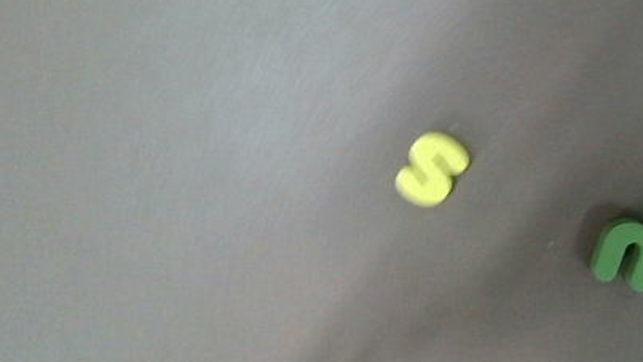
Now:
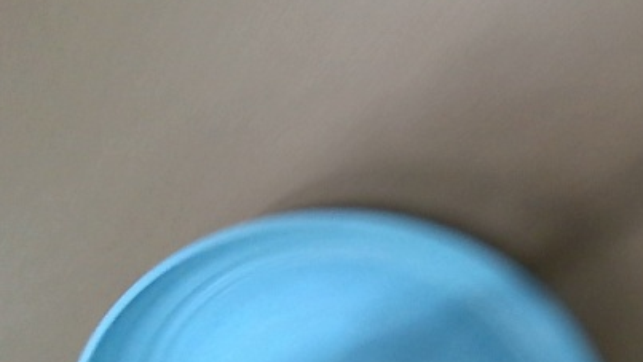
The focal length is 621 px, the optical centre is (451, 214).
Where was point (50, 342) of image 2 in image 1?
out of view
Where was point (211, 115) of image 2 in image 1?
out of view
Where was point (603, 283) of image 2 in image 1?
out of view
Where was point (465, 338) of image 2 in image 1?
out of view
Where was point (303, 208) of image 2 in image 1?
out of view
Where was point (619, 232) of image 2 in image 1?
out of view
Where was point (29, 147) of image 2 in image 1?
out of view
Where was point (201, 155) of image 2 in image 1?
out of view
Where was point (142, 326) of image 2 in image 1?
out of view
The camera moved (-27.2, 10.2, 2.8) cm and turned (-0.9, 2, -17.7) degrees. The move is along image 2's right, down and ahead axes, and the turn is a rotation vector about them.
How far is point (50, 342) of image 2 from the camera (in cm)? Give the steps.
Match in image 1: out of view, so can't triangulate
Depth by eye ≈ 23.6 cm
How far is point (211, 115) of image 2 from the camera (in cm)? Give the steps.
Match in image 1: out of view, so can't triangulate
Depth by eye ≈ 21.6 cm
